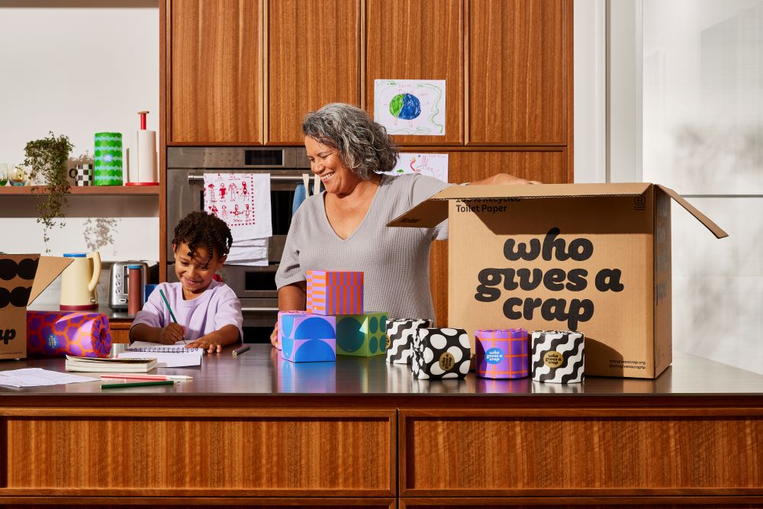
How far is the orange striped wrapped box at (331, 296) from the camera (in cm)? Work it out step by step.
Endpoints: (306, 293), (363, 293)
Physical span ~ 12.7 cm
Apparent span = 363 - 306 = 57 px
Focal length ~ 1770 px
Depth = focal length * physical span / apparent span = 1770 * 12.7 / 57 = 394.4 cm
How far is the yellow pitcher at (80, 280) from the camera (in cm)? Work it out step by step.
Endpoints: (81, 253), (78, 310)
Physical span ~ 20.8 cm
Apparent span = sqrt((81 - 78)**2 + (310 - 253)**2) = 57 px
Depth = focal length * physical span / apparent span = 1770 * 20.8 / 57 = 645.9 cm
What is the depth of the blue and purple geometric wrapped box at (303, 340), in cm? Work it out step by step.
Endpoints: (278, 337), (336, 337)
Physical span ~ 12.9 cm
Apparent span = 336 - 278 = 58 px
Depth = focal length * physical span / apparent span = 1770 * 12.9 / 58 = 393.7 cm
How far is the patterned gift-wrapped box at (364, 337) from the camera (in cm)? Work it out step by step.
Endpoints: (336, 334), (386, 334)
Physical span ~ 11.5 cm
Apparent span = 386 - 336 = 50 px
Depth = focal length * physical span / apparent span = 1770 * 11.5 / 50 = 407.1 cm
